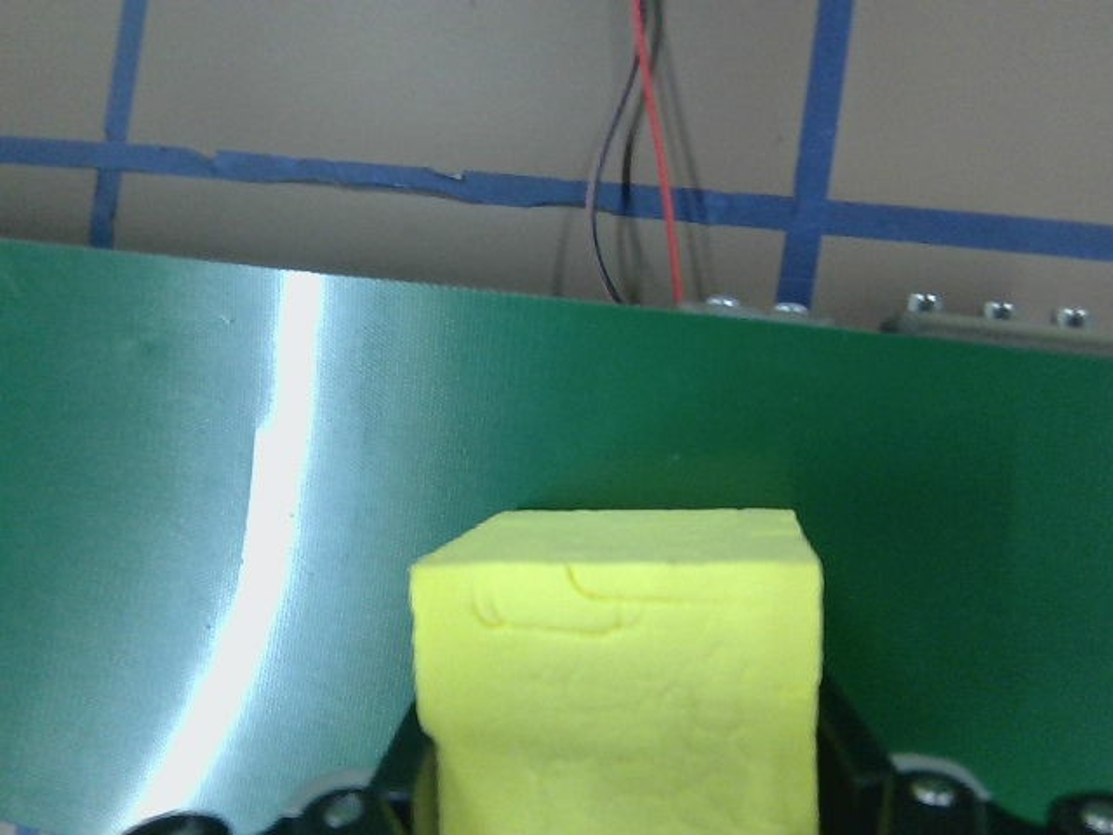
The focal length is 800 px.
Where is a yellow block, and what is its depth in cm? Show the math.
Pixel: (616, 661)
Edge pixels: (416, 672), (819, 672)
Size in the image = 819 - 416 = 403 px
Physical size: about 6.4 cm
Distance from the camera = focal length * physical size / size in the image = 800 * 6.4 / 403 = 12.7 cm
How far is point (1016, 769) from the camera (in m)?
0.161
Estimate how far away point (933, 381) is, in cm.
16.2
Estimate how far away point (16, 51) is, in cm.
29.2
